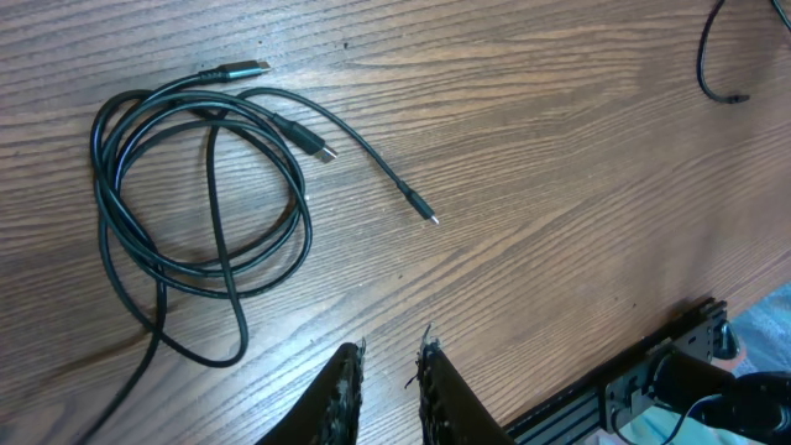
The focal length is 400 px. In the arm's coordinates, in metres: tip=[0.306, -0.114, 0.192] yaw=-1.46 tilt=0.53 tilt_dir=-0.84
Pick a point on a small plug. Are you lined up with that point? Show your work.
Small plug: at (305, 140)
Going straight down, the gripper lands at: (268, 228)
Offset right in the picture ≈ 0.026 m
Offset up in the picture ≈ 0.060 m
Picture right, in the arm's axes = (cos(yaw), sin(yaw)) = (cos(-1.46), sin(-1.46)) = (0.111, -0.994)
Picture up, in the arm's axes = (-sin(yaw), cos(yaw)) = (0.994, 0.111)
Move = offset right × picture right + offset up × picture up = 0.026 × (0.111, -0.994) + 0.060 × (0.994, 0.111) = (0.063, -0.019) m
Goal = tip + move = (0.306, -0.114) + (0.063, -0.019) = (0.369, -0.133) m
Distance to move = √(0.063² + (-0.019)²) = 0.066 m
Lined up (within 0.02 m)? 0.066 ≥ 0.02, so no
